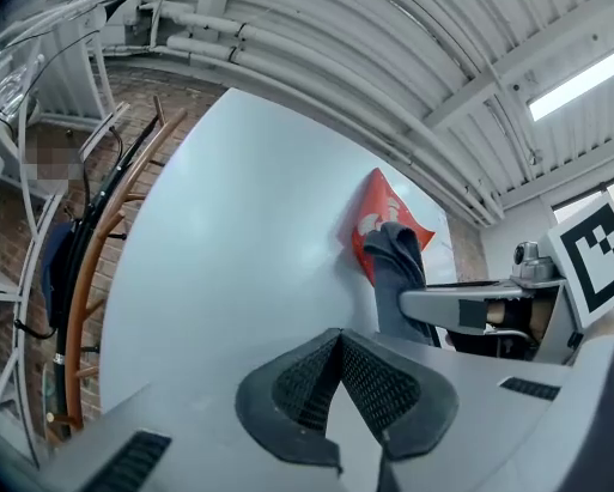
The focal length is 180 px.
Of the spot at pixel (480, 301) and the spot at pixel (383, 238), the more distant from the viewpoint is the spot at pixel (383, 238).
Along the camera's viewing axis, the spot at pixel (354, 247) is 20.0 cm out.
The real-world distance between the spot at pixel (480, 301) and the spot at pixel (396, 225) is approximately 9.2 cm.
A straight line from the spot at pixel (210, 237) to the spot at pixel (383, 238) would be 15.3 cm long.
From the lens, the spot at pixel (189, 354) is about 12.0 cm away.
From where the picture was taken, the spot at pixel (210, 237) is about 15.2 cm away.
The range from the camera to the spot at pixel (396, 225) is 14.9 cm.
